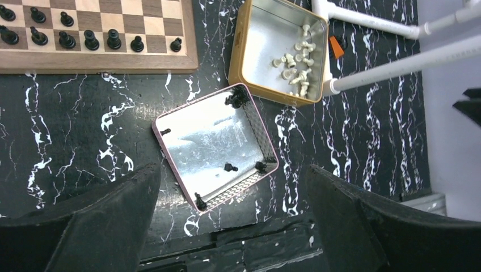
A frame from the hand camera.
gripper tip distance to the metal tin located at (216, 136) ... 30.8 centimetres.
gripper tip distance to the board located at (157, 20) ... 34.9 centimetres.
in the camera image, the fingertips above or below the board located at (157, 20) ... Below.
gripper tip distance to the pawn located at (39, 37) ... 33.5 centimetres.
